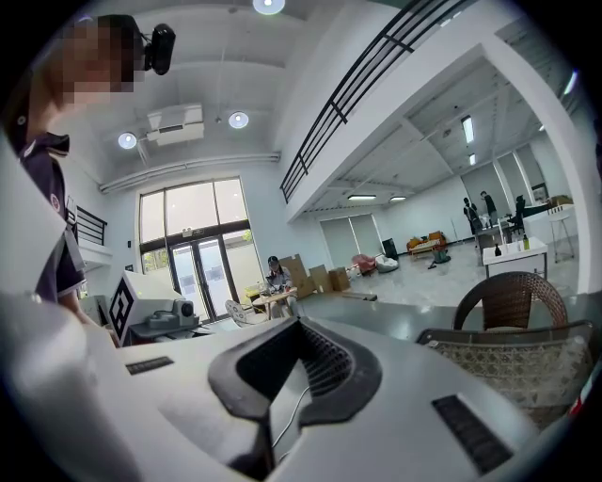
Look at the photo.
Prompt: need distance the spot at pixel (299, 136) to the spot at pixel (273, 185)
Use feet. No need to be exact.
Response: 6 ft

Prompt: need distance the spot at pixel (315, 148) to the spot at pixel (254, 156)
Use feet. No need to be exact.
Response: 7 ft

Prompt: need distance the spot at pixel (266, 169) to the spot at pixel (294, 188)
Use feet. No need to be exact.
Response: 5 ft

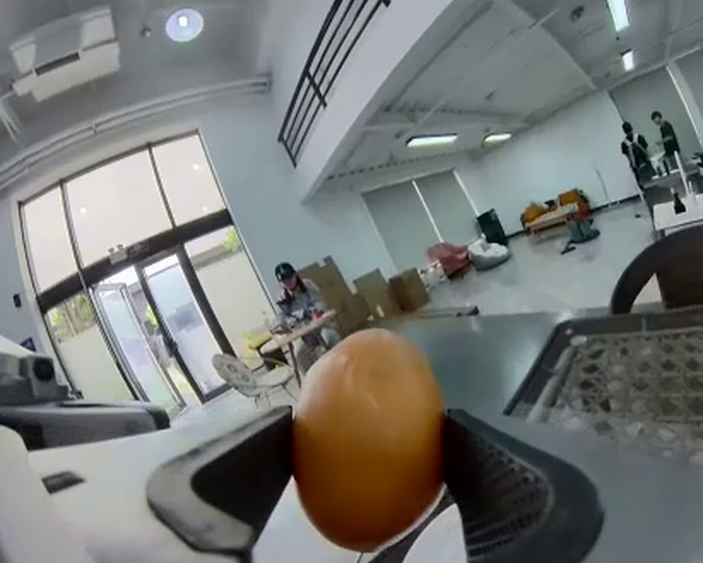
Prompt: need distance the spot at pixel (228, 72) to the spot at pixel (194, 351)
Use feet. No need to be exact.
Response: 15 ft

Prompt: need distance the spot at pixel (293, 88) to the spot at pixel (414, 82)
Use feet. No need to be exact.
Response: 6 ft

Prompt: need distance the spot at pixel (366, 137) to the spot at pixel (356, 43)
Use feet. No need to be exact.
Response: 4 ft

